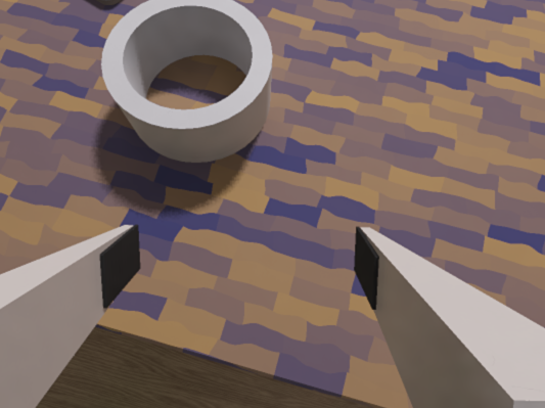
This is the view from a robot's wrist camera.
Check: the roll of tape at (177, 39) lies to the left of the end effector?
yes
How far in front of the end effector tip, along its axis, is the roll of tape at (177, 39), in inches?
6 in
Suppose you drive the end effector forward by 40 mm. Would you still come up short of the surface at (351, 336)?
yes
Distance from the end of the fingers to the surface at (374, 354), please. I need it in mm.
129 mm
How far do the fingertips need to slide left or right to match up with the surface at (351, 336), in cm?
5 cm to the right
